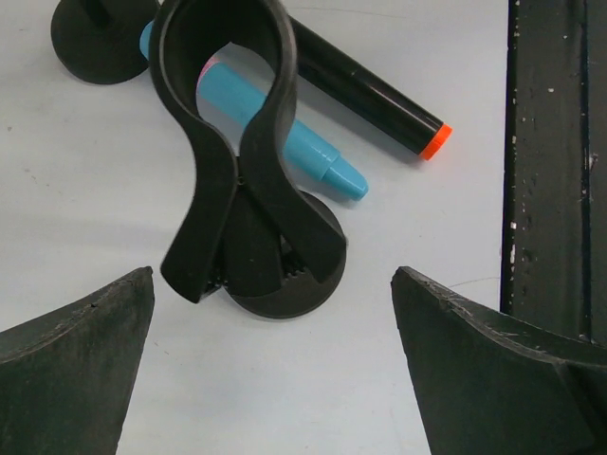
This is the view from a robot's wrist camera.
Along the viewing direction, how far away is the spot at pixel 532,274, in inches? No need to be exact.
Approx. 14 in
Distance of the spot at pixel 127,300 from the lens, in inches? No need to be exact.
Approx. 5 in
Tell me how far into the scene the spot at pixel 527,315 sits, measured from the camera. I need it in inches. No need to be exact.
Approx. 13 in
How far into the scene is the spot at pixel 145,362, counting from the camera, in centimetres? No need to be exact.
Approx. 33 cm
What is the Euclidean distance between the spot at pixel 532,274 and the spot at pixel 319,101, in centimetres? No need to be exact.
Approx. 23 cm
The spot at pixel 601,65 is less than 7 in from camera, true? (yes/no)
No
